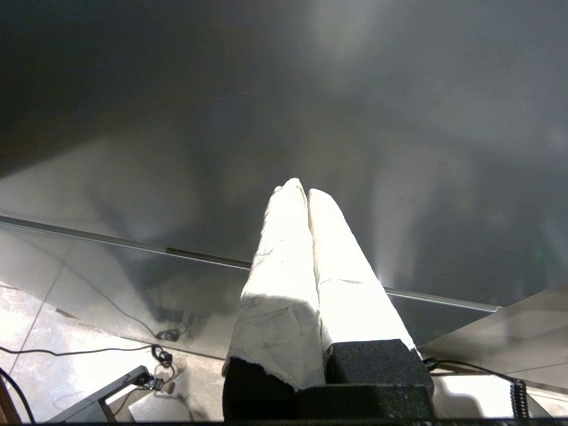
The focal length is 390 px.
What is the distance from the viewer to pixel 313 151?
0.195m

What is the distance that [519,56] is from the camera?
136 mm

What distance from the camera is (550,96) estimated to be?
14.7cm

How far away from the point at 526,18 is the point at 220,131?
0.132 m

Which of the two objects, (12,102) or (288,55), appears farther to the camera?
(12,102)

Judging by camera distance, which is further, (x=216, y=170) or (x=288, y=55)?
(x=216, y=170)

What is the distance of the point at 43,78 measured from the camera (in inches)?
7.40

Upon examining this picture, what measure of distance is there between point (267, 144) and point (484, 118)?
9.8 cm

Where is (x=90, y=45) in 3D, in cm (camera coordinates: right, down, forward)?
(-8.5, -7.3, 16.5)

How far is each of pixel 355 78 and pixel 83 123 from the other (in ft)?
0.505

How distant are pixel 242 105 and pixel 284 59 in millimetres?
34

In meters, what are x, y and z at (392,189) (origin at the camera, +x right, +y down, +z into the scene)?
(0.058, -0.013, 0.210)

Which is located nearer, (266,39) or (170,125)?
(266,39)

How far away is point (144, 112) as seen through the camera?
0.639 ft

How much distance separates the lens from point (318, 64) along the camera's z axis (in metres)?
0.152

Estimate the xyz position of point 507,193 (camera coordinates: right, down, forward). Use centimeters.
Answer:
(11.3, -1.0, 19.8)

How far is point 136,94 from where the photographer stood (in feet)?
0.606

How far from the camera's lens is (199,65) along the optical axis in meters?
0.163

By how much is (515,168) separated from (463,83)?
0.060 metres

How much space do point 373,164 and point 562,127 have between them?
0.077m

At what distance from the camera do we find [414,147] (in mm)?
182
